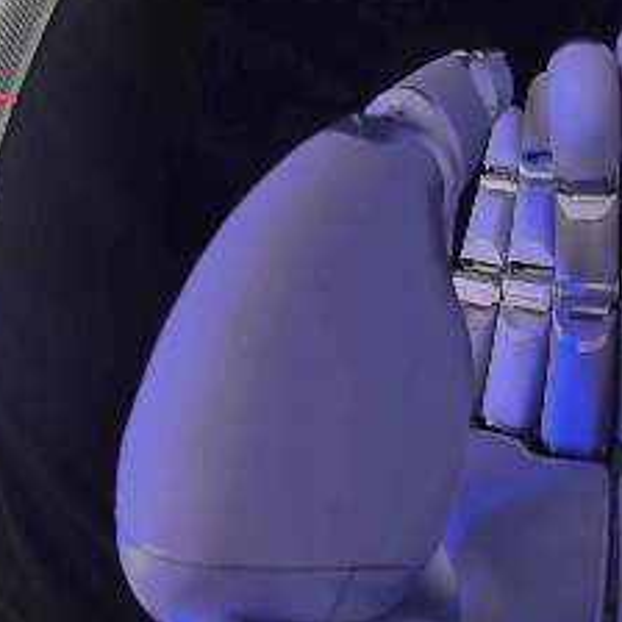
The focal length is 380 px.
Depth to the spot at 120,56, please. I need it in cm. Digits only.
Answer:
85.7
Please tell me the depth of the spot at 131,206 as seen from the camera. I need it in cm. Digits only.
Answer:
80.5
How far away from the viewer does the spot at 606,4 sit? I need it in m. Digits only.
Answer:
0.427
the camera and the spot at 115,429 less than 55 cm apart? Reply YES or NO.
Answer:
NO
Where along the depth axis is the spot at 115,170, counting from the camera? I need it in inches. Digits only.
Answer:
32.8
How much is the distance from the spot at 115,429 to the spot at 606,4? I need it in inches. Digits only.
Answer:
47.3
